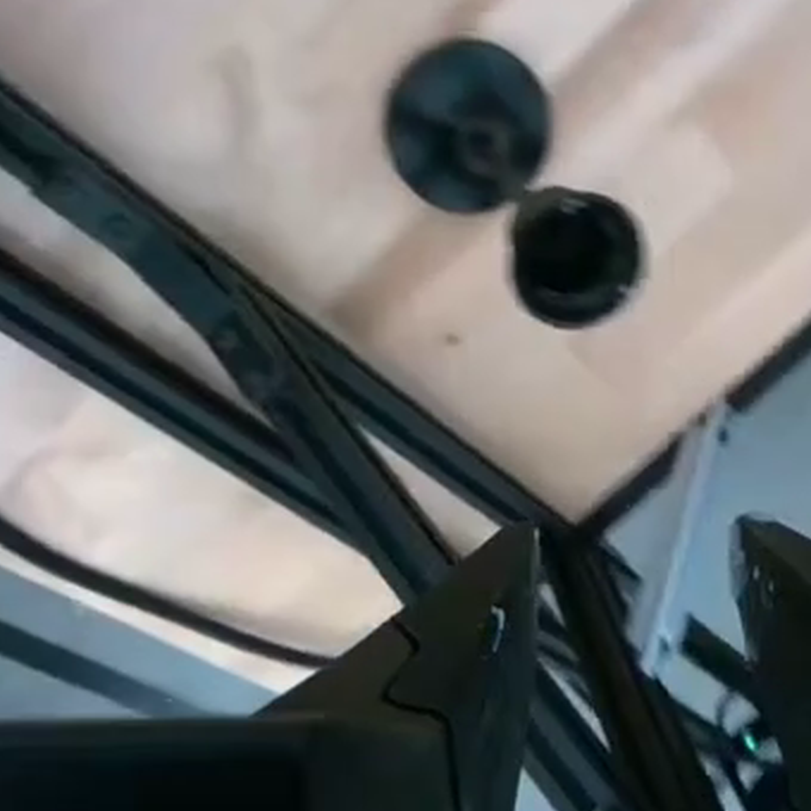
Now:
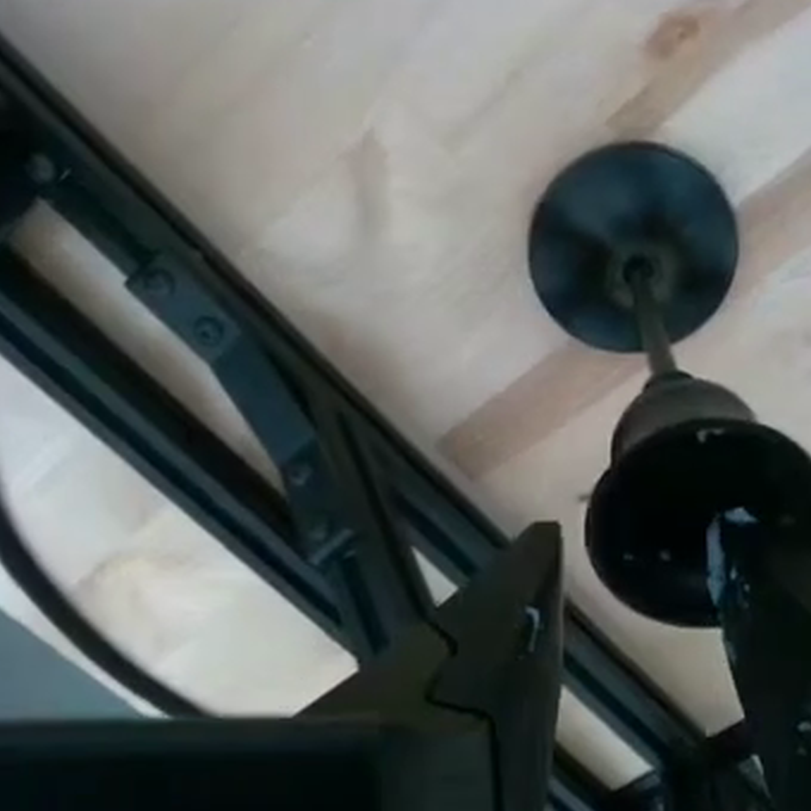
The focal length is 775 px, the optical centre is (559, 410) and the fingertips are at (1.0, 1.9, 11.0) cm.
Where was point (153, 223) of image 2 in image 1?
[46, 135]
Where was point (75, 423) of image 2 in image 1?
out of view
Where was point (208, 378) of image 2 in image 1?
[120, 270]
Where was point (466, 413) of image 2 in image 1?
[346, 281]
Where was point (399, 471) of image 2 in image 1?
[304, 335]
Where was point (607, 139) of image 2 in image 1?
[440, 38]
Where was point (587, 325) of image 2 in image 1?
[443, 193]
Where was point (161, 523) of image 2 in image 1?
[80, 418]
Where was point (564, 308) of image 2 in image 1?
[421, 181]
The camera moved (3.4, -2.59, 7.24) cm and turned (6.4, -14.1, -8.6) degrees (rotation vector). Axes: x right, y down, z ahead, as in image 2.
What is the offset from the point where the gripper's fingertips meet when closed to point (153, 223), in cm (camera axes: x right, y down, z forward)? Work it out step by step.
Same point in image 1: (46, 135)
Lens distortion: small
Without the rotation = (46, 135) rotated by (-6.4, 14.1, 8.6) degrees = (330, 204)
Parallax in x = 330 − 153 = 177 px
Pixels from centre = 330 − 559 = -229 px
Depth = (focal length × move right − pixels from centre × move ahead) ÷ parallax = (775 × 3.4 − (-229) × 7.24) ÷ 177 = (2635 − (-1657.96)) ÷ 177 = 4292.96 ÷ 177 = 24.3 cm
Right of the camera = (x − centre x) × depth ÷ focal length = (153 − 559) × 24.3 ÷ 775 = -12.7 cm
Down from the camera = (y − centre y) × depth ÷ focal length = (223 − 410) × 24.3 ÷ 775 = -5.9 cm
From the fingertips = (right, down, depth) − fingertips = (-12.7, -5.9, 24.3) − (1.0, 1.9, 11.0) = (-13.7, -7.8, 13.3) cm
Between the fingers? no
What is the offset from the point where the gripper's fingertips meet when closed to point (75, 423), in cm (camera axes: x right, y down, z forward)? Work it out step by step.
Same point in image 1: out of view, so can't triangulate
Depth ≈ 28.5 cm
Right of the camera ≈ -18.0 cm
Down from the camera ≈ 0.5 cm
From the fingertips = (right, down, depth) − fingertips = (-18.0, 0.5, 28.5) − (1.0, 1.9, 11.0) = (-19.0, -1.4, 17.5) cm
Between the fingers? no
